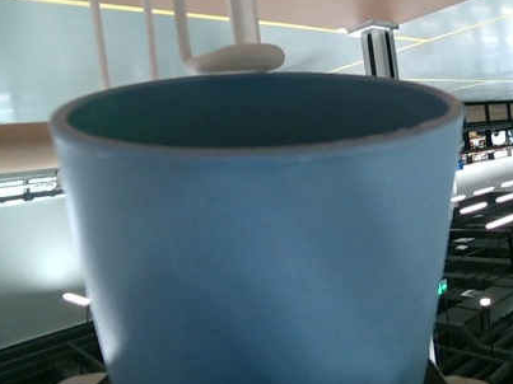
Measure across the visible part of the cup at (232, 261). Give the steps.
Physical size ≈ 7.0 cm
Opposite edges: (82, 261), (443, 261)
Apparent size = 443 - 82 = 361 px
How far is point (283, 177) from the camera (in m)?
0.07
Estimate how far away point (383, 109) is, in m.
0.12
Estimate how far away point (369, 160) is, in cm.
7.8
